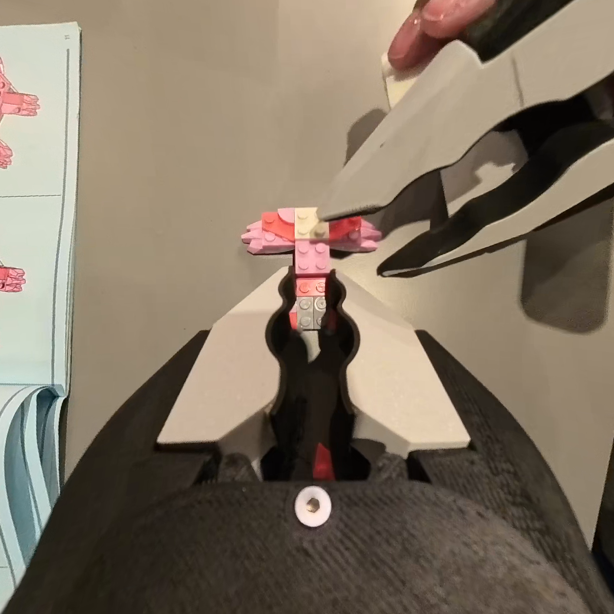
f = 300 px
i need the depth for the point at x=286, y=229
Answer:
14.4 cm.
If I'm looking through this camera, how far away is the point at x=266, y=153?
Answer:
16.0 cm.
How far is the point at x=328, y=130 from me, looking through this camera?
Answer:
16.1 cm.
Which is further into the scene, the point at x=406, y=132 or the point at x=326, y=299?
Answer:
The point at x=326, y=299.
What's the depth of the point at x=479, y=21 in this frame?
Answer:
7.1 cm.
